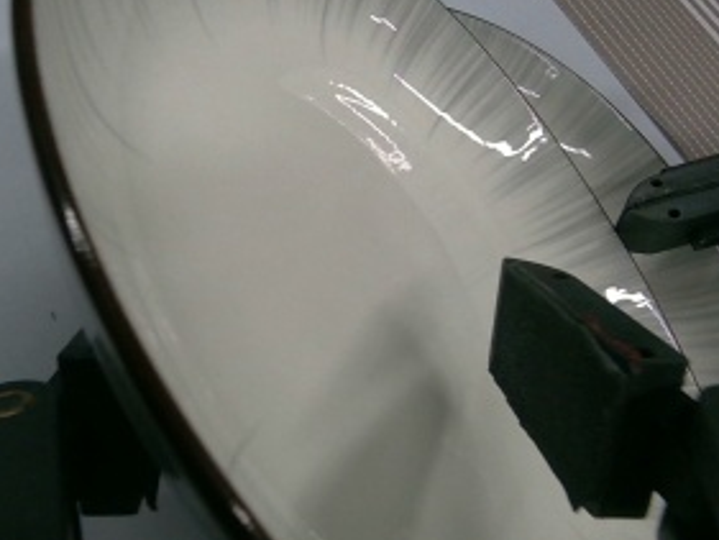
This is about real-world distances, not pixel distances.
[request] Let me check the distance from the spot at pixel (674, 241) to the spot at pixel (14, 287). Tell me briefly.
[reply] approx 192 mm
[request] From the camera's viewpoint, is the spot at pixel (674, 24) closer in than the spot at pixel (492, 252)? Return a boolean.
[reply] false
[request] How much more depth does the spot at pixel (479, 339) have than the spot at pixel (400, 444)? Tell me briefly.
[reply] Estimated 42 mm.
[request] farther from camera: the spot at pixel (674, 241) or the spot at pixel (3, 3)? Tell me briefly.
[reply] The spot at pixel (674, 241) is deeper.
